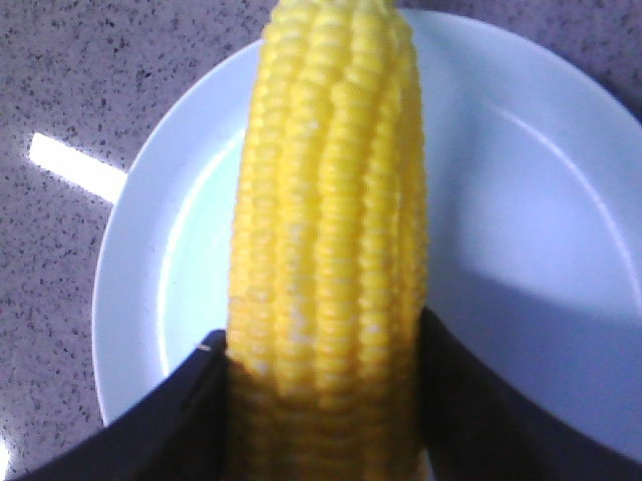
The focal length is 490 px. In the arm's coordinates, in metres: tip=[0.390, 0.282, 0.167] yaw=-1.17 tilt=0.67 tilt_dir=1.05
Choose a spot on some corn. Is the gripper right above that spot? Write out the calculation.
Corn: pixel (328, 270)
Spot straight below the gripper: (330, 364)
Error right in the picture: about 0.010 m
Error up in the picture: about 0.021 m
Picture right, in the arm's axes = (cos(yaw), sin(yaw)) = (cos(-1.17), sin(-1.17)) = (0.390, -0.921)
Picture up, in the arm's axes = (-sin(yaw), cos(yaw)) = (0.921, 0.390)
Move = error right * picture right + error up * picture up = 0.010 * (0.390, -0.921) + 0.021 * (0.921, 0.390) = (0.023, -0.001) m
New position = tip + move = (0.390, 0.282) + (0.023, -0.001) = (0.413, 0.281) m
Length of the move = sqrt(0.023^2 + (-0.001)^2) = 0.023 m
Lined up (within 0.02 m)? 0.023 >= 0.02, so no
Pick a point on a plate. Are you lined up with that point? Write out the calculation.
Plate: pixel (534, 152)
Spot straight below the gripper: (330, 364)
Error right in the picture: about 0.046 m
Error up in the picture: about 0.053 m
Picture right, in the arm's axes = (cos(yaw), sin(yaw)) = (cos(-1.17), sin(-1.17)) = (0.390, -0.921)
Picture up, in the arm's axes = (-sin(yaw), cos(yaw)) = (0.921, 0.390)
Move = error right * picture right + error up * picture up = 0.046 * (0.390, -0.921) + 0.053 * (0.921, 0.390) = (0.067, -0.022) m
New position = tip + move = (0.390, 0.282) + (0.067, -0.022) = (0.457, 0.260) m
Length of the move = sqrt(0.067^2 + (-0.022)^2) = 0.071 m
Lined up (within 0.02 m)? 0.071 >= 0.02, so no
